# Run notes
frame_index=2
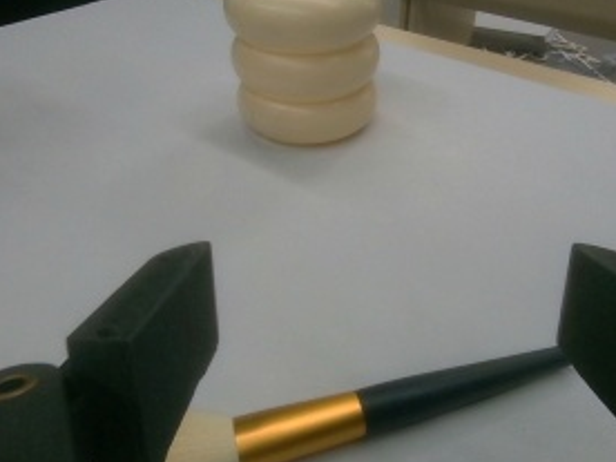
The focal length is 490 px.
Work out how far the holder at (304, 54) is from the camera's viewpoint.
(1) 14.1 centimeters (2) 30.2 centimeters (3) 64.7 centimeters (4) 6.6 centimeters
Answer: 2
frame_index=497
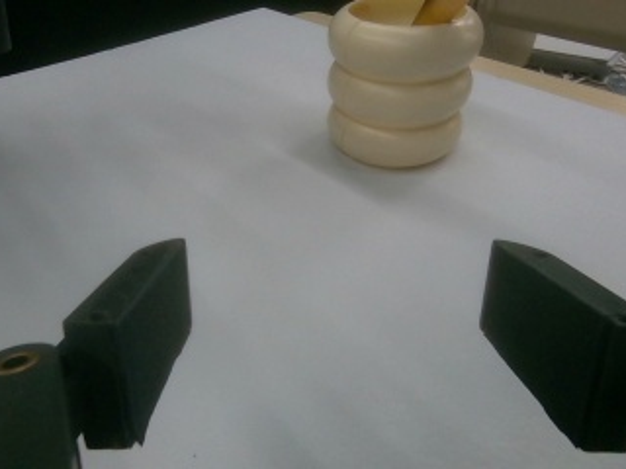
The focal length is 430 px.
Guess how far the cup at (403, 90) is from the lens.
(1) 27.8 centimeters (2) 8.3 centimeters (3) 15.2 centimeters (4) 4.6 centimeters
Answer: 1
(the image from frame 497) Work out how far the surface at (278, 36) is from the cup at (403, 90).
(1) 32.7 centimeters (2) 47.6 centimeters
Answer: 1
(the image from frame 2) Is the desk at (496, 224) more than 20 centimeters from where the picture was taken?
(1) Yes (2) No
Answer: 1
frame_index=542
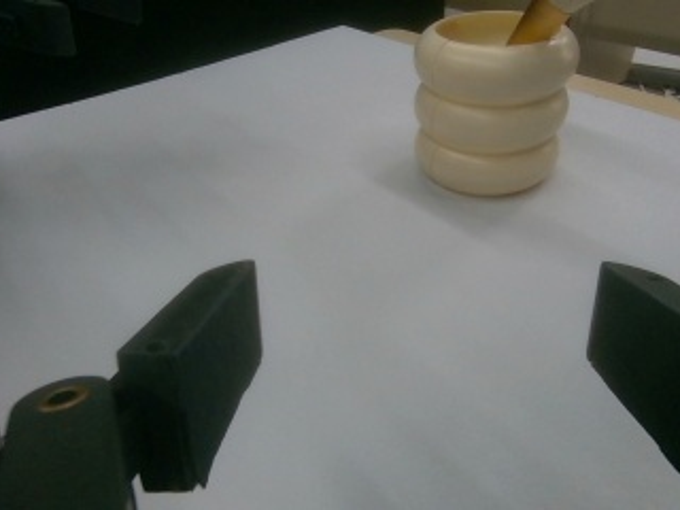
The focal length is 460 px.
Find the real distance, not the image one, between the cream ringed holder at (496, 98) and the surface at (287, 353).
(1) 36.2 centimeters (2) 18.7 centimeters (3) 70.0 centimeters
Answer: 2
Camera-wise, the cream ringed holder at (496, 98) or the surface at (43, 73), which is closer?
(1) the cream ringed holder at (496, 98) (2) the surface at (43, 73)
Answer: 1
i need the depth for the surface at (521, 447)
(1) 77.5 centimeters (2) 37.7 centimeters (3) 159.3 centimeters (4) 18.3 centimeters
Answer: 4
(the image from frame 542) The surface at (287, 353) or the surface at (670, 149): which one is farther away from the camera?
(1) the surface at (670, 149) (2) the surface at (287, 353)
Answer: 1
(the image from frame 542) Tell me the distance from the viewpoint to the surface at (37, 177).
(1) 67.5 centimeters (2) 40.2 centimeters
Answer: 2
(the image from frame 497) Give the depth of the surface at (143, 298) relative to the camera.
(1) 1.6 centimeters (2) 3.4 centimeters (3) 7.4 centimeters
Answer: 3
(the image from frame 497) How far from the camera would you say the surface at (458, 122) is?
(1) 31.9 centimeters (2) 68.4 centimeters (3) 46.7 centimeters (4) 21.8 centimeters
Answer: 1
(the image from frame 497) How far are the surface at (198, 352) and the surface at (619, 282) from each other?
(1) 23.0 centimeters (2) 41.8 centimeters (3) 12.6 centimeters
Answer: 1
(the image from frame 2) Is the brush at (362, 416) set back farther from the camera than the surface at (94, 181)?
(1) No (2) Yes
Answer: 1
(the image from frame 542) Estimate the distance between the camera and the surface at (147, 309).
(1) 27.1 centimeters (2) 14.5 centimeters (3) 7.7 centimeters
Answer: 1
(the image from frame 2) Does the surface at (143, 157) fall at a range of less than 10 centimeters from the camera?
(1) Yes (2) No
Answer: 2
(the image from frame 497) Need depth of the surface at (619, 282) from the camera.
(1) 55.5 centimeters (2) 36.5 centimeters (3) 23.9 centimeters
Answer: 3
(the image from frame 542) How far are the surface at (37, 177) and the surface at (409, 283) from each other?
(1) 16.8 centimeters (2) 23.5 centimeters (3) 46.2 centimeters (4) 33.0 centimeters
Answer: 4
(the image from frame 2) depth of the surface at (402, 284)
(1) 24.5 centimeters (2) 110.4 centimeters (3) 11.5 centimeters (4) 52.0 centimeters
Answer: 1
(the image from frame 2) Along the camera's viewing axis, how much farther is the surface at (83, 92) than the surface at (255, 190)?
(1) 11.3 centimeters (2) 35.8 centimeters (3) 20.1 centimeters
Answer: 1
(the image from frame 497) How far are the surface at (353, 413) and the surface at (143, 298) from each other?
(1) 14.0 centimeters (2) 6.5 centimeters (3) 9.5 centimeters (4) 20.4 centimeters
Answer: 1
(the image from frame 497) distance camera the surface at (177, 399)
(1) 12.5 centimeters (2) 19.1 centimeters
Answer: 2
